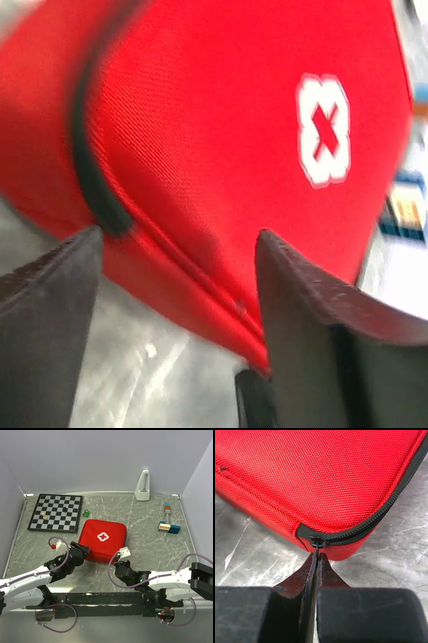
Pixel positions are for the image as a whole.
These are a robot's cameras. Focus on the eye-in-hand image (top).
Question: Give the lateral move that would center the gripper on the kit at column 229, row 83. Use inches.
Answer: My estimate is 0.8in to the right.

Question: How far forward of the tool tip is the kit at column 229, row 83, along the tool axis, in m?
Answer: About 0.061m along the axis.

